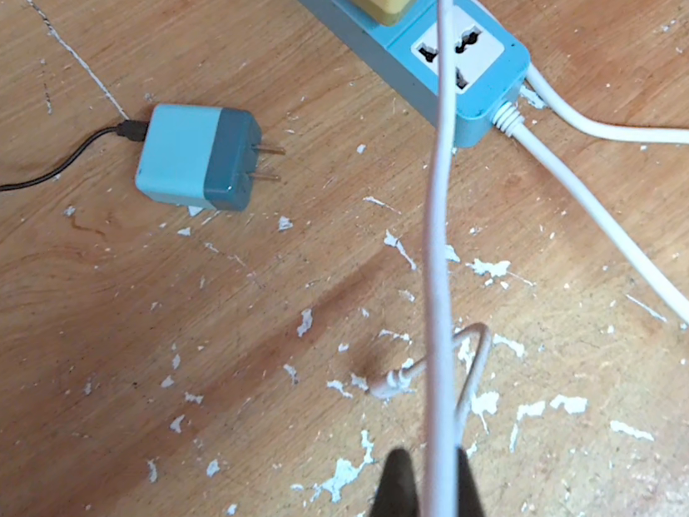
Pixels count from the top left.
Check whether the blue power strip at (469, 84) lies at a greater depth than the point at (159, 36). no
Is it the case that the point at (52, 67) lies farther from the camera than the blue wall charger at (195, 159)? yes
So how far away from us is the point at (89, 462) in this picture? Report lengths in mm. about 265 mm
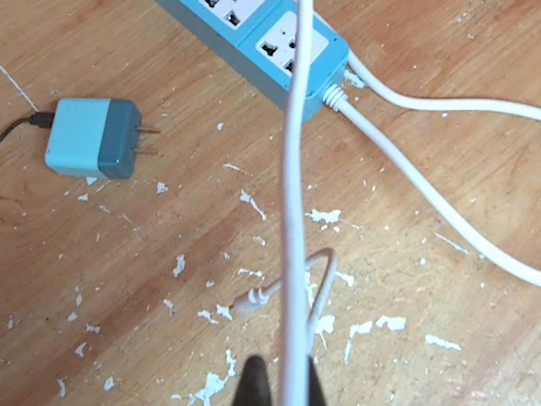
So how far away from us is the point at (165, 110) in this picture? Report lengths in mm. about 308 mm
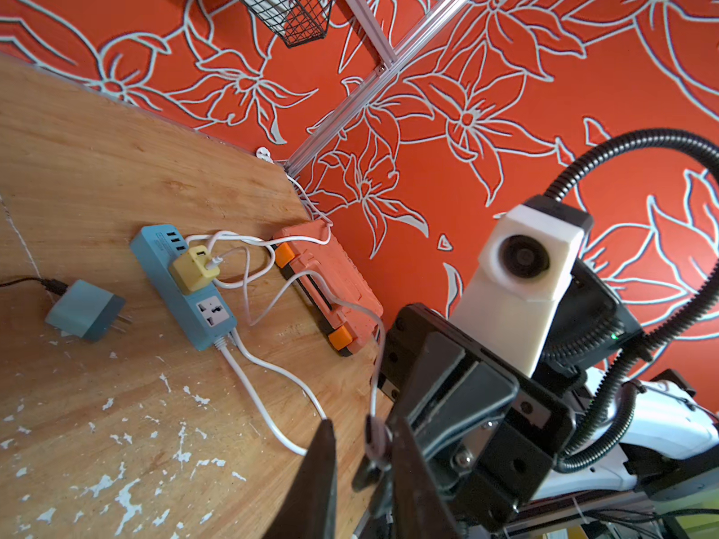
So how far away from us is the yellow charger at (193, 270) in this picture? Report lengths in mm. about 356 mm
